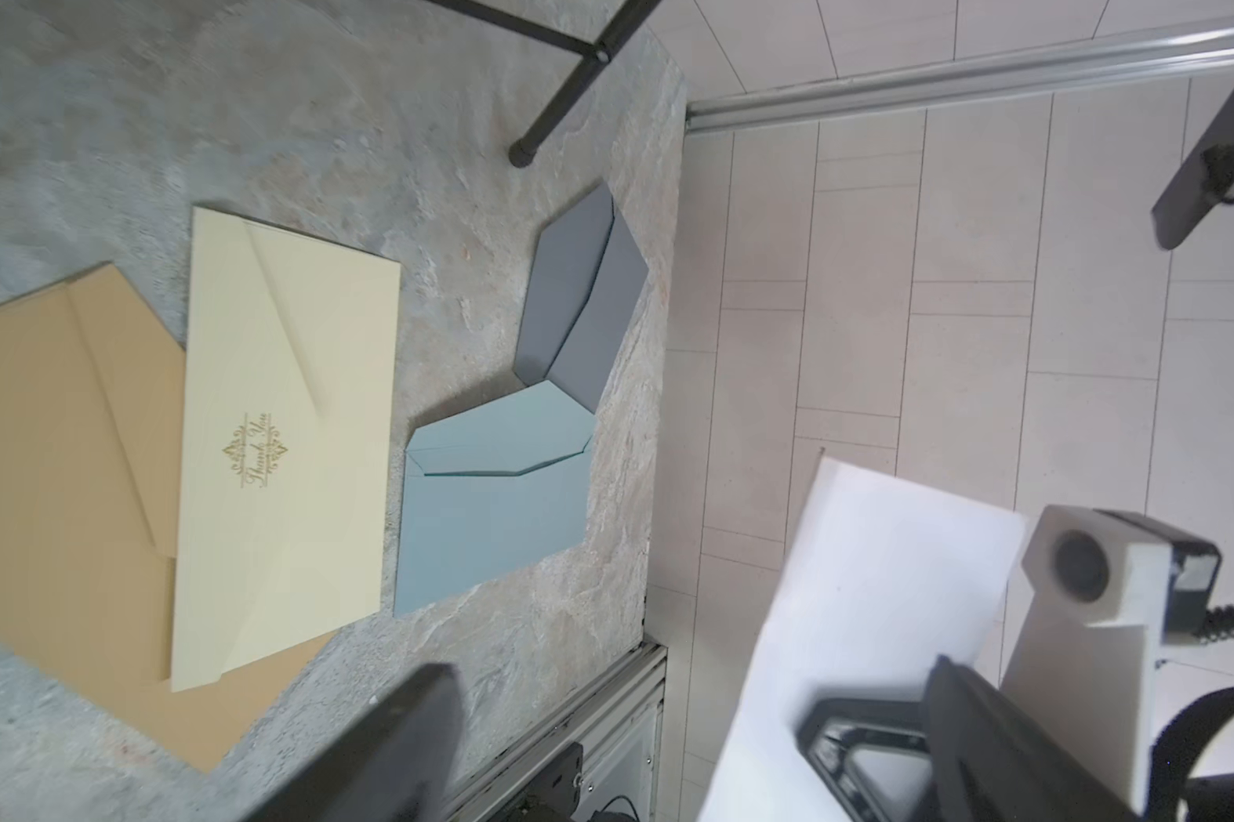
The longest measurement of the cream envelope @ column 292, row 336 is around 22.2 centimeters.
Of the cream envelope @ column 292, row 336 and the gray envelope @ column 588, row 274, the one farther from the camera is the gray envelope.
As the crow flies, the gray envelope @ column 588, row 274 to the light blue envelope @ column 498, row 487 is 21.3 centimeters.
